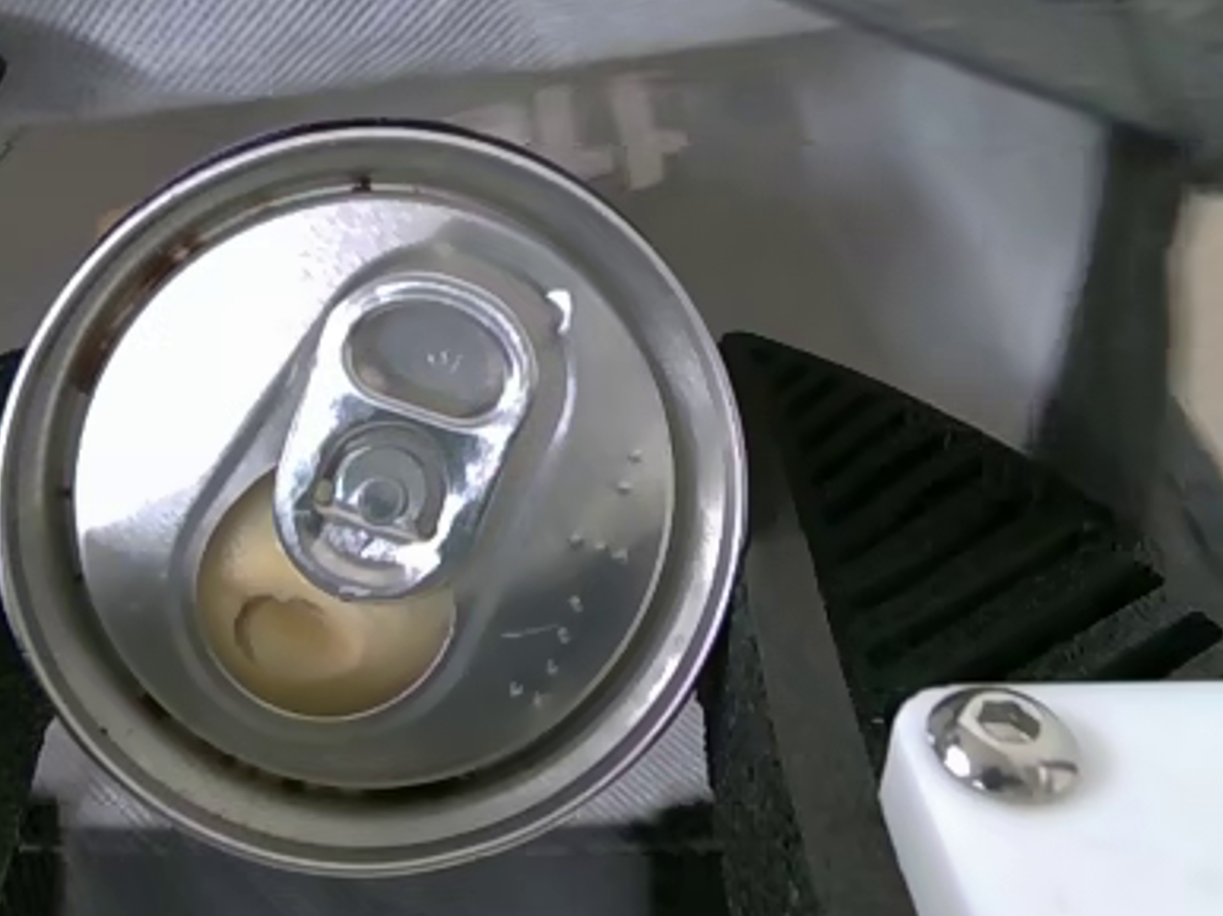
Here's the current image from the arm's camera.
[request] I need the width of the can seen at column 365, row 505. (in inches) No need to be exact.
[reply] Probably around 2 inches.
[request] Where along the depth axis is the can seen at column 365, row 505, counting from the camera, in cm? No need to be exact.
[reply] Looks like 9 centimeters.
